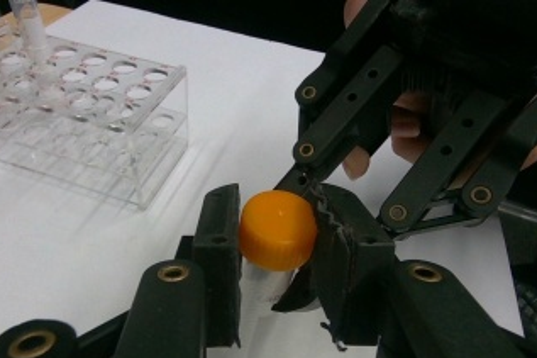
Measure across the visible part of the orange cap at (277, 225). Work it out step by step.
Physical span ~ 2.2 cm
Edges: (277, 190), (277, 270)
Apparent span = 270 - 190 = 80 px
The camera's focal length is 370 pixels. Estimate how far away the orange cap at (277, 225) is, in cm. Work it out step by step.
Depth = focal length * physical span / apparent span = 370 * 2.2 / 80 = 10.2 cm
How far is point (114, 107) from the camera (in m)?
0.227
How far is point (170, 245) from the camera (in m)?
0.246
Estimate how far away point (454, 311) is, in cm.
6.0
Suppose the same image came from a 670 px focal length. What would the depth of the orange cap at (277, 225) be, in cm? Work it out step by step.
Depth = focal length * physical span / apparent span = 670 * 2.2 / 80 = 18.4 cm
